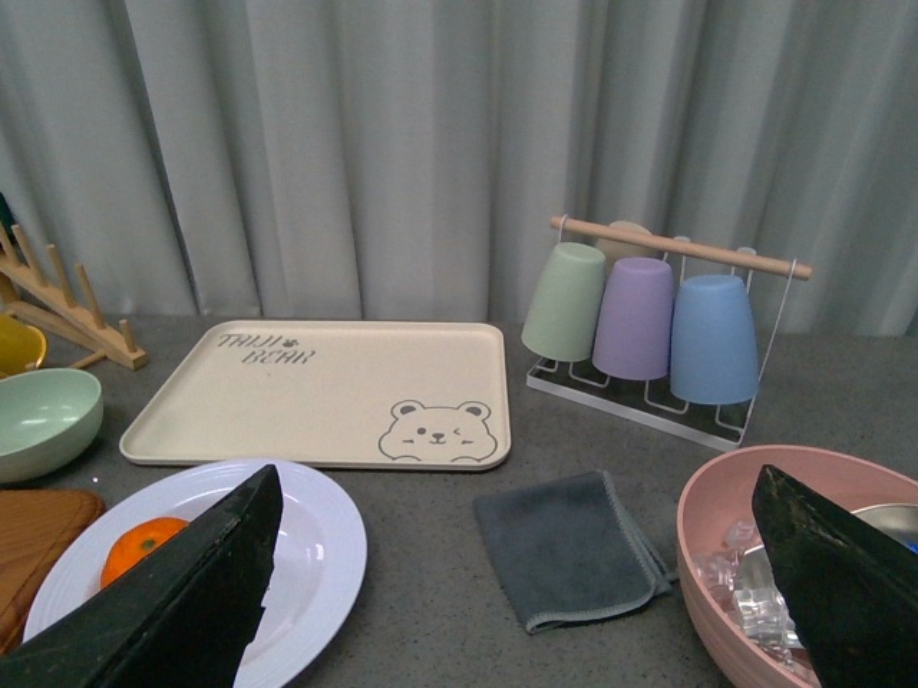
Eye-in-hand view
Lining my fingers up with the grey cloth at [567, 545] takes a sideways move of 7.7 centimetres to the right.
Along the gripper's pointing direction, the grey cloth at [567, 545] lies ahead of the fingertips by 24.0 centimetres.
In the camera picture, the jaws need to travel toward the grey cloth at [567, 545] by going down.
